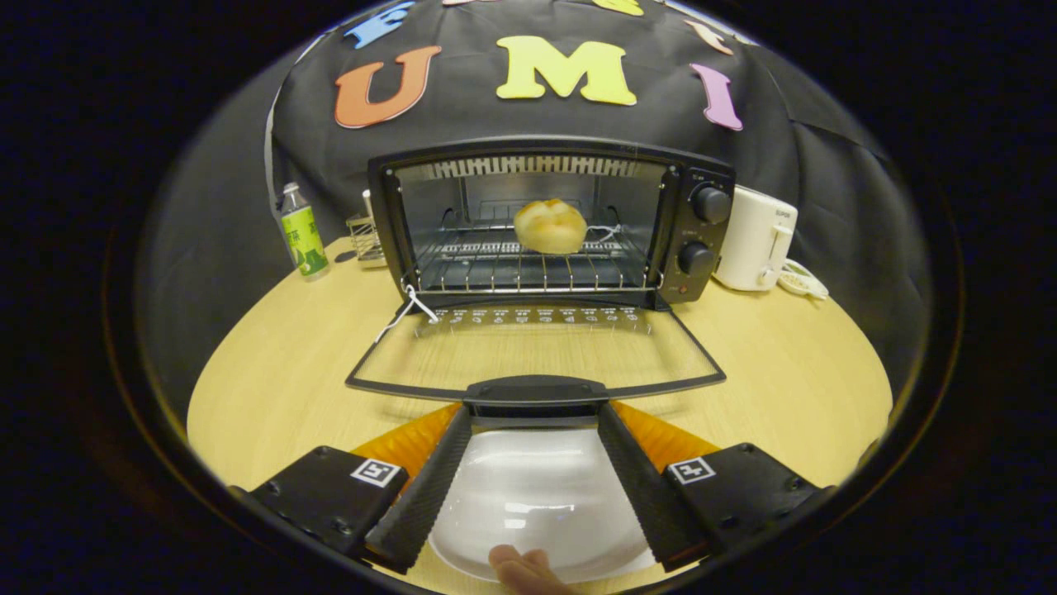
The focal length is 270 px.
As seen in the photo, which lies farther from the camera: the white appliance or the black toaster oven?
The white appliance
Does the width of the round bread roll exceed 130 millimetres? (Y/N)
N
